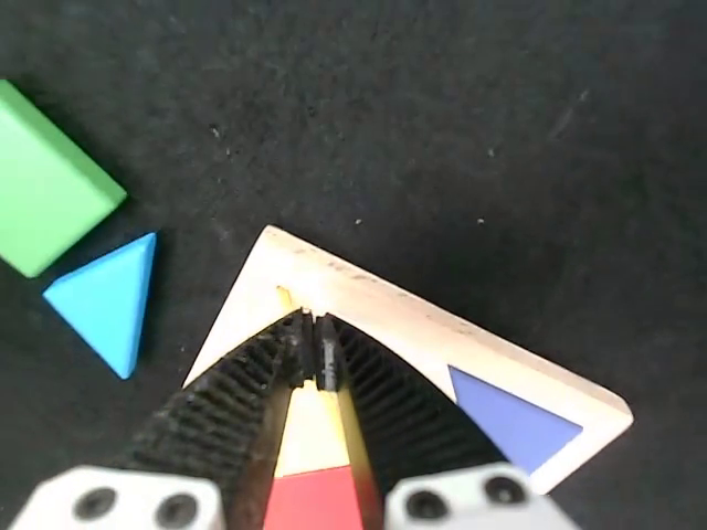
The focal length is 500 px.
From the camera's viewpoint, the farther of the spot at pixel (31, 469) and the spot at pixel (479, 86) is the spot at pixel (31, 469).
The camera is separated from the spot at pixel (443, 510) by 7.5cm.
The estimated depth of the spot at pixel (118, 49) from the camera is 11.7cm.
The direct distance between the spot at pixel (31, 469) and the spot at pixel (667, 81) works out to 24.6cm.
The nearer to the camera, of the spot at pixel (667, 81) and the spot at pixel (676, 512), is the spot at pixel (667, 81).
